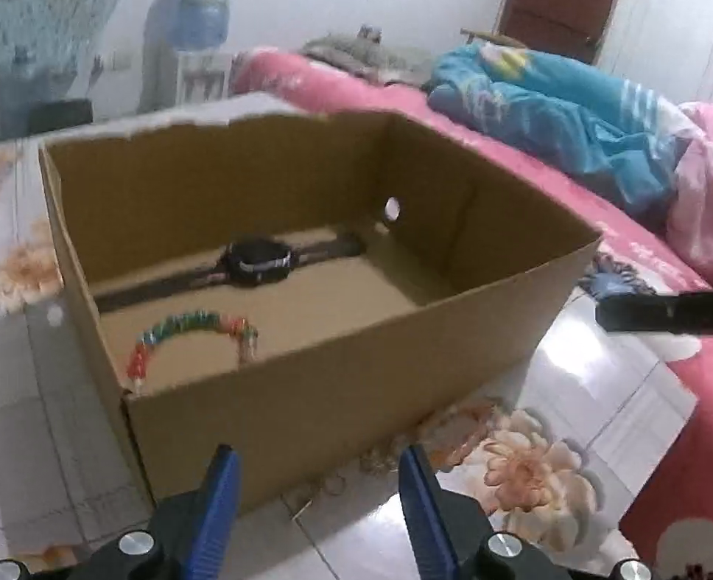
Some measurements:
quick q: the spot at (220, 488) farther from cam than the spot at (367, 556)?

No

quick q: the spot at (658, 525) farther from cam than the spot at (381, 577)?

Yes

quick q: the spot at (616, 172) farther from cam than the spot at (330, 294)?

Yes

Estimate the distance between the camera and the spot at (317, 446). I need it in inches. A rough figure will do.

The camera is 8 inches from the spot at (317, 446).

